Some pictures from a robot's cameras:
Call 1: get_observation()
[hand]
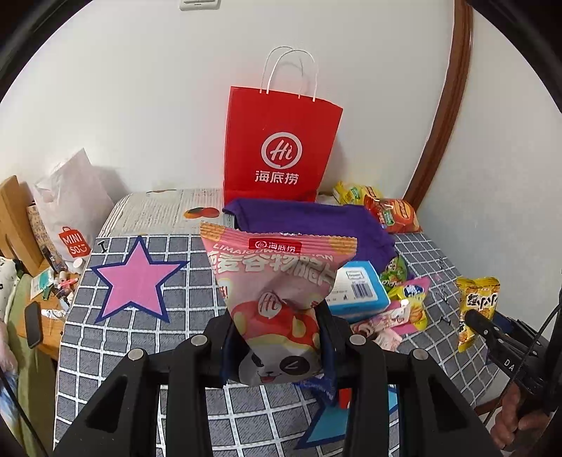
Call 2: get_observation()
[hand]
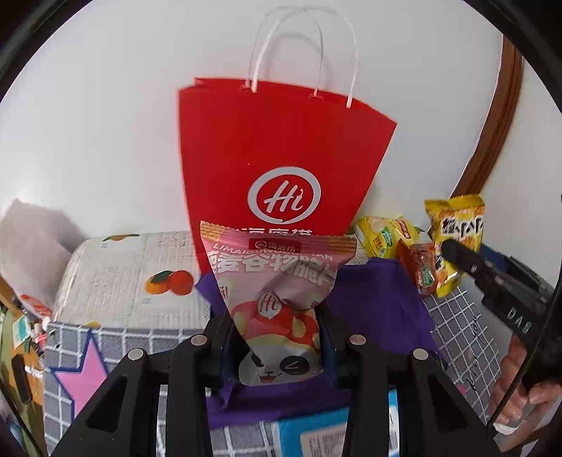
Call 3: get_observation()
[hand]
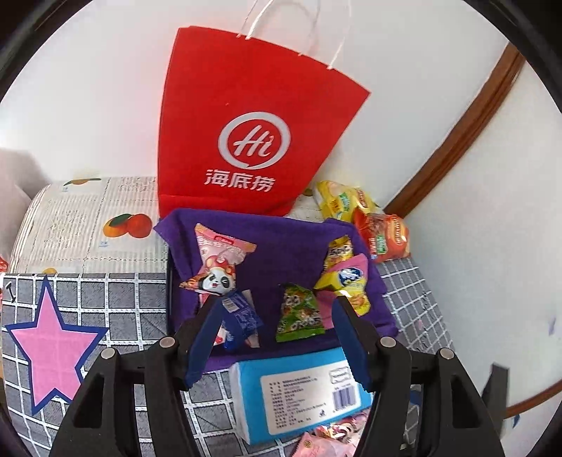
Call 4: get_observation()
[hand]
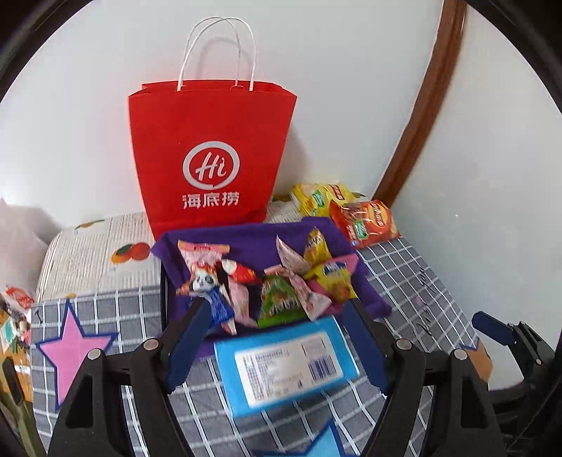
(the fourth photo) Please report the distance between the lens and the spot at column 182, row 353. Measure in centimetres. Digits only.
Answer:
7.1
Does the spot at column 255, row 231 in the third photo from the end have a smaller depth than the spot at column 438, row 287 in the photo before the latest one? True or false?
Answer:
True.
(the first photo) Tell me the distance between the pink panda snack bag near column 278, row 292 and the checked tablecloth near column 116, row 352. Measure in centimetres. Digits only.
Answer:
26.7
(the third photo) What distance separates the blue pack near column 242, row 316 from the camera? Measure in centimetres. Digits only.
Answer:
21.8
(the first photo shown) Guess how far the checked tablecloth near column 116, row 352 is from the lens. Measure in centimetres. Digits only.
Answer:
19.7
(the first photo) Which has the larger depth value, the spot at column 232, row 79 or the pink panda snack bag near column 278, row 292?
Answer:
spot at column 232, row 79
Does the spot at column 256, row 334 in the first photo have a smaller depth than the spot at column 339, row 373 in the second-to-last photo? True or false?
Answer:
True.
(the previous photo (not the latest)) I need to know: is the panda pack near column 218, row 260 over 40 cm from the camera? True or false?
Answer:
False.
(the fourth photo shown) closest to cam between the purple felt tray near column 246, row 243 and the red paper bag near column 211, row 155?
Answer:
red paper bag
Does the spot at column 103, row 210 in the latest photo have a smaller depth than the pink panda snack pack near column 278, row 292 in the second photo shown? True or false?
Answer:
False.
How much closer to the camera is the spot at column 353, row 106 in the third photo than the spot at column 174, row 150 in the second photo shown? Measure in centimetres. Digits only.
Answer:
6.4
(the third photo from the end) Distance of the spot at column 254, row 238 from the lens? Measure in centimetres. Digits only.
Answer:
10.0
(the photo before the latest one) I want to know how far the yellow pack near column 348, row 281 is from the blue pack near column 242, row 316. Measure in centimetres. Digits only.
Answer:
15.5
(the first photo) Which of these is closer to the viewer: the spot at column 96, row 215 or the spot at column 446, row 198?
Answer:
spot at column 96, row 215
